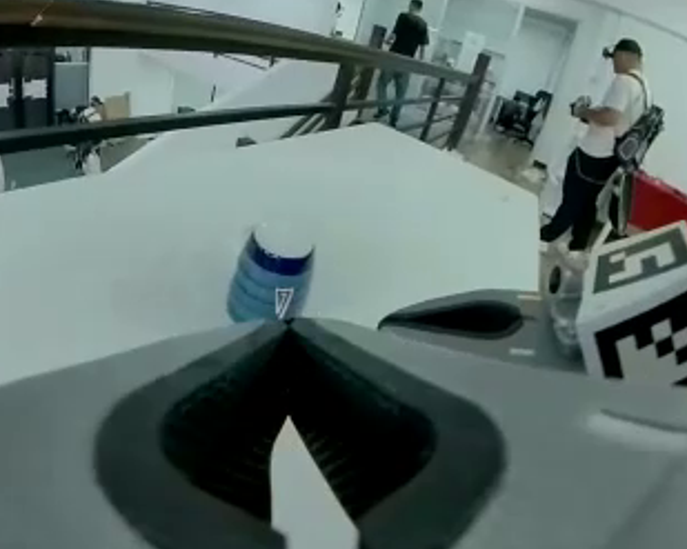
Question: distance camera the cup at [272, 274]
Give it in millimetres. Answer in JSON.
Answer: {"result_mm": 290}

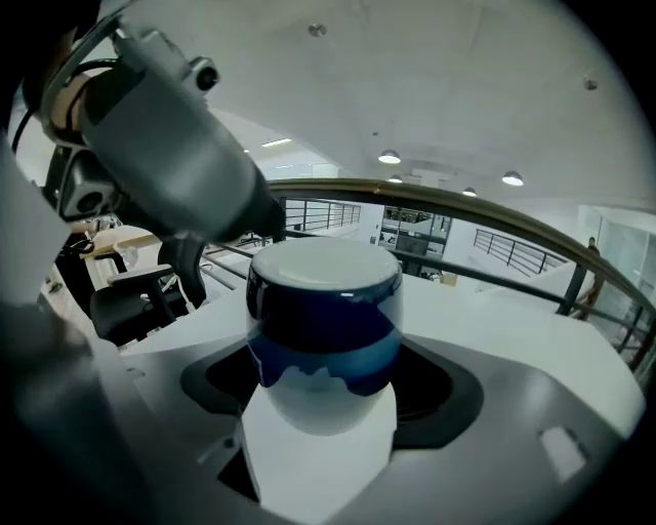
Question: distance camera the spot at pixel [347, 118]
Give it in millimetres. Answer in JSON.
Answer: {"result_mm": 2581}

